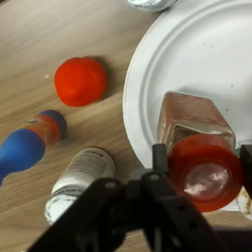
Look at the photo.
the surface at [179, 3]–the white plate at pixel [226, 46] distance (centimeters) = 5.8
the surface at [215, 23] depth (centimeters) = 23.5
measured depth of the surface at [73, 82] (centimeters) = 24.0
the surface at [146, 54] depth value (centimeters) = 24.6
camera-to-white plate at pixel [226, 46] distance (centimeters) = 24.7
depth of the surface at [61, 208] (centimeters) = 24.3
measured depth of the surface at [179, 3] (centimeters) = 22.4
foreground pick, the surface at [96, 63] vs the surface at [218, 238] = surface at [218, 238]
